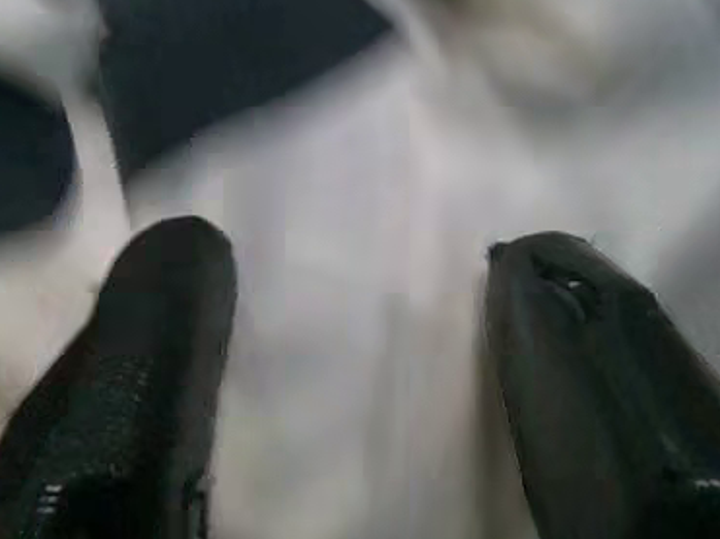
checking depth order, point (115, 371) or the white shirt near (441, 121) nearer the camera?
Point (115, 371)
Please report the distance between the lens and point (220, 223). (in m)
0.115 m
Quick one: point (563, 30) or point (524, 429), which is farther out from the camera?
Point (563, 30)
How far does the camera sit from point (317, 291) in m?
0.108 m
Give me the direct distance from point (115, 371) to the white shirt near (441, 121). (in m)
0.068 m
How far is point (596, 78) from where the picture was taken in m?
0.110 m
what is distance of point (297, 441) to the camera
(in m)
0.096 m
